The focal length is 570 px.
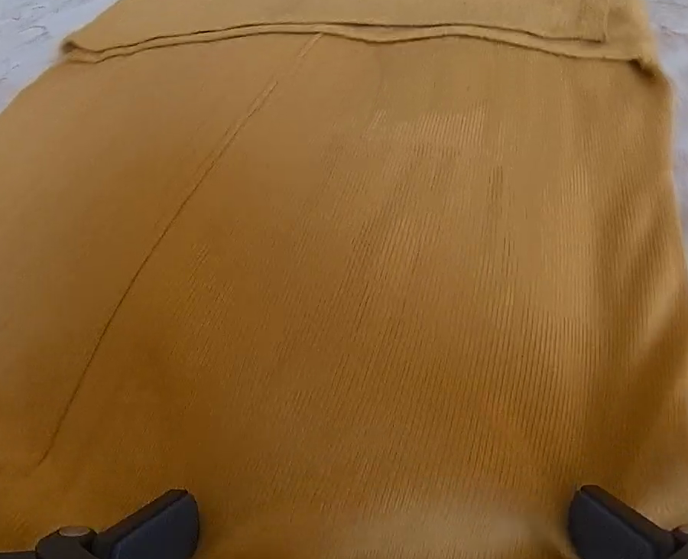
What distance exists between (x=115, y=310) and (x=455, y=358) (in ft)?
0.349

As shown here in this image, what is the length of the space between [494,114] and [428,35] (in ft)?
0.307

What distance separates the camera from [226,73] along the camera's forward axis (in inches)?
10.82

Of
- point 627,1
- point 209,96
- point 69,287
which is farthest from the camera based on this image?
point 627,1

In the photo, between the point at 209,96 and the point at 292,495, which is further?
the point at 209,96

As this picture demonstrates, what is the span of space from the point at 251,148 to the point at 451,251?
0.308ft

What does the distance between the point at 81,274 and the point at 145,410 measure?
6.6 centimetres

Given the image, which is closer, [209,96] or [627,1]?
[209,96]

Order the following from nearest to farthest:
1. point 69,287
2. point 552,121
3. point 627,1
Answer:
1. point 69,287
2. point 552,121
3. point 627,1

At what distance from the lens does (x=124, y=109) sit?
0.266m

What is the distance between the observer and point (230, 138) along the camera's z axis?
22.4 centimetres

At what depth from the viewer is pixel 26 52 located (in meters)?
0.389

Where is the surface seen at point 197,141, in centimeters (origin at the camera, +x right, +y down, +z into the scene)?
(-6.1, -5.9, 22.8)

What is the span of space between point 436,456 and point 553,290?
60 mm

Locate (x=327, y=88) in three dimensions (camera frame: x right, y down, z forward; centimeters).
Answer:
(-0.8, -8.6, 24.5)

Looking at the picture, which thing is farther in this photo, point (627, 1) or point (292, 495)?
point (627, 1)

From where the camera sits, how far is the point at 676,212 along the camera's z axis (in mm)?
170

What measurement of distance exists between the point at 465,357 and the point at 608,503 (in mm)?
55

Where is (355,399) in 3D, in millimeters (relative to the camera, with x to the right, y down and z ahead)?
(3, 29, 137)

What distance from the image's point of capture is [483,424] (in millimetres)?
128

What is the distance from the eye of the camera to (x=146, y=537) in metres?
0.095

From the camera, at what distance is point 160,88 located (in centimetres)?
27.6

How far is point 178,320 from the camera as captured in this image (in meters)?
0.163
